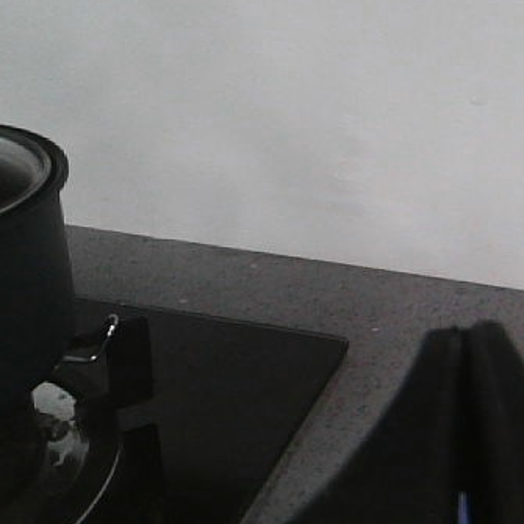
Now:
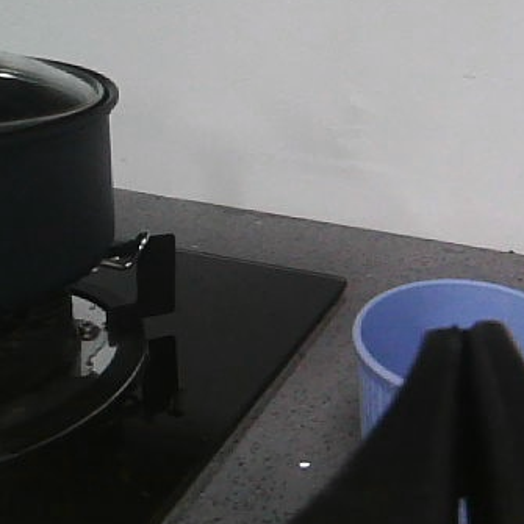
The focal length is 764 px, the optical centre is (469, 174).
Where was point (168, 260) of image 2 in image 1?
[141, 346]
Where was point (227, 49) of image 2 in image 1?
[210, 79]
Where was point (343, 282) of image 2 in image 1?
[345, 343]
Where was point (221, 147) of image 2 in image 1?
[210, 185]
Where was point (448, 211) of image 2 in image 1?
[460, 248]
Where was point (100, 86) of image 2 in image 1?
[48, 159]
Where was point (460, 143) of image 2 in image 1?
[471, 175]
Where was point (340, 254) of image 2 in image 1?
[342, 303]
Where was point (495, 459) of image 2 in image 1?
on the gripper
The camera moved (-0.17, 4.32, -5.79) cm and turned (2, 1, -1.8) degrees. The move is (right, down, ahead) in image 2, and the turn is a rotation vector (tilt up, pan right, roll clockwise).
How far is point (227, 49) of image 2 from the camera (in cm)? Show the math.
Same point in image 1: (210, 79)
Lens distortion: small
Corrected for the turn = (210, 79) rotated by (-2, -1, 1.8) degrees = (199, 97)
Parallax in y = 97 - 49 = 48 px
Pixels from centre = 97 - 174 = -77 px
Depth = (focal length · move down - pixels from centre · move ahead) / parallax = (764 · 4.32 - (-77) · (-5.79)) / 48 = (3300.48 - 445.83) / 48 = 2854.65 / 48 = 59.5 cm
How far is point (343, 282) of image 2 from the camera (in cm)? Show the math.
Same point in image 1: (345, 343)
Lens distortion: small
Corrected for the turn = (345, 343) rotated by (-2, -1, 1.8) degrees = (324, 368)
Parallax in y = 368 - 282 = 86 px
Pixels from centre = 368 - 174 = 194 px
Depth = (focal length · move down - pixels from centre · move ahead) / parallax = (764 · 4.32 - 194 · (-5.79)) / 86 = (3300.48 - (-1123.26)) / 86 = 4423.74 / 86 = 51.4 cm
